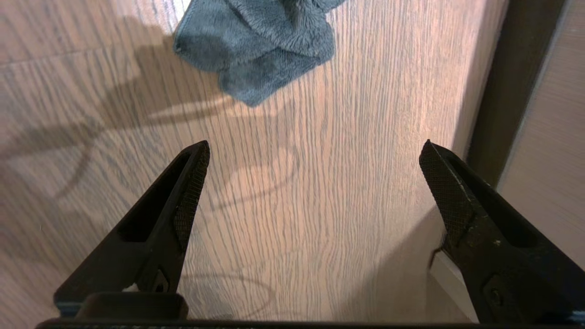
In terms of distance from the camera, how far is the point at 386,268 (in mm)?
502

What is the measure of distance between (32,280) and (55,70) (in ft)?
0.734

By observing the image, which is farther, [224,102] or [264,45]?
[224,102]

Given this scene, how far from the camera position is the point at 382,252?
1.556ft

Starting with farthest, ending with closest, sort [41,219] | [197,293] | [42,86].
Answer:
[197,293] → [41,219] → [42,86]

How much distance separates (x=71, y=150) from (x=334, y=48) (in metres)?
0.248

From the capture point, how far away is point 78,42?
0.213 m

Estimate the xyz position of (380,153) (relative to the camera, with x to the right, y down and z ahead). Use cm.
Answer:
(11.2, -1.1, 36.2)

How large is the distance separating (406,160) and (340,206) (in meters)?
0.105

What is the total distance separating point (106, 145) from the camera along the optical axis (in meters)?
0.255

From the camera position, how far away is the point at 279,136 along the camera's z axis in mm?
308

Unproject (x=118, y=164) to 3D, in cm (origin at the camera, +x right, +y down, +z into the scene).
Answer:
(-15.7, 0.2, 26.6)

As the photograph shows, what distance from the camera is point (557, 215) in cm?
31.3

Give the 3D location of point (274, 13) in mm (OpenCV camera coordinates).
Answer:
(-12, -108, 212)

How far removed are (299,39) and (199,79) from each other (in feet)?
0.309

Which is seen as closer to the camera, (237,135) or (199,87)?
(199,87)

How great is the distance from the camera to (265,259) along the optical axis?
15.58 inches

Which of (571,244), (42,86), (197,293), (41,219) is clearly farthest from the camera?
(197,293)

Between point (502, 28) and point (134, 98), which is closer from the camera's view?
point (134, 98)

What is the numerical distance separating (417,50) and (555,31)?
12.2 centimetres

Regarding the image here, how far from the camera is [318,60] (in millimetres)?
268

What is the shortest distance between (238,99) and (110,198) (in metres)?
0.155

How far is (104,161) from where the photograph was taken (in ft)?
0.857
